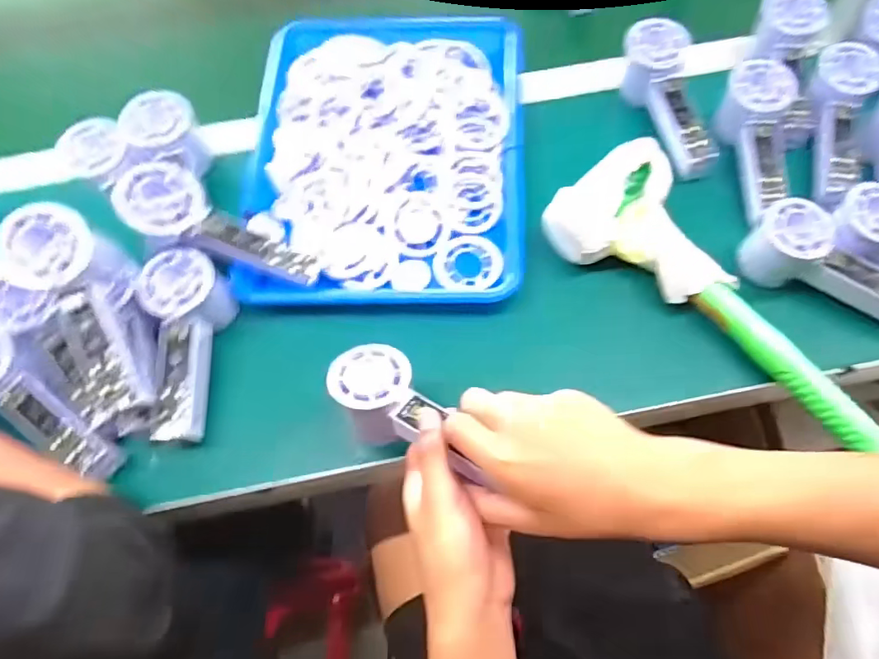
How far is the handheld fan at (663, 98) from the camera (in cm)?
52.6
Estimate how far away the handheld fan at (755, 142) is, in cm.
50.5
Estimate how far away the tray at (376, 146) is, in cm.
52.8
